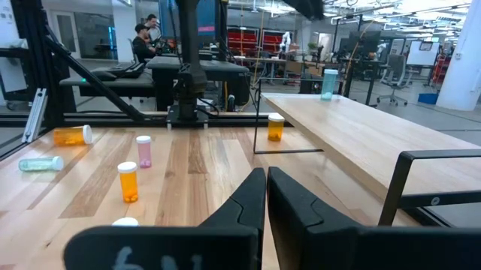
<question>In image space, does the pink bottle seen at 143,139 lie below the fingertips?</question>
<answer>No</answer>
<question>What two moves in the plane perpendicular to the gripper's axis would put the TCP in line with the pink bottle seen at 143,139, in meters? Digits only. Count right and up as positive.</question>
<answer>(-0.207, -0.115)</answer>
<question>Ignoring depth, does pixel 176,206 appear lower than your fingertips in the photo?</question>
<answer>Yes</answer>
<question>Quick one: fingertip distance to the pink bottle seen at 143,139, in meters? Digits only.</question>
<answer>0.417</answer>
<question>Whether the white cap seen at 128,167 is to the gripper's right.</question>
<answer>No</answer>
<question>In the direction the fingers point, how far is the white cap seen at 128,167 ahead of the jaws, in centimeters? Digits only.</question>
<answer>23.0</answer>
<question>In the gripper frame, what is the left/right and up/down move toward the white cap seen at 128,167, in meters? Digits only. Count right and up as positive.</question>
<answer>(-0.186, -0.117)</answer>
